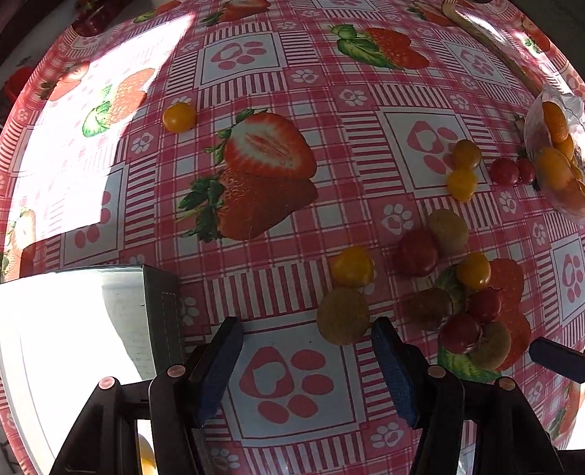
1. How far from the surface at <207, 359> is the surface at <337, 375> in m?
Around 0.068 m.
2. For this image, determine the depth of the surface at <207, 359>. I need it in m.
About 0.081 m from the camera.
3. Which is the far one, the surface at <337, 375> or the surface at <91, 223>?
Probably the surface at <91, 223>.
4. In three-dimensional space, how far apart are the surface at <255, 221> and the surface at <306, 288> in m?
Best guess: 0.044 m.
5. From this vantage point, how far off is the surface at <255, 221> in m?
Its depth is about 0.135 m.
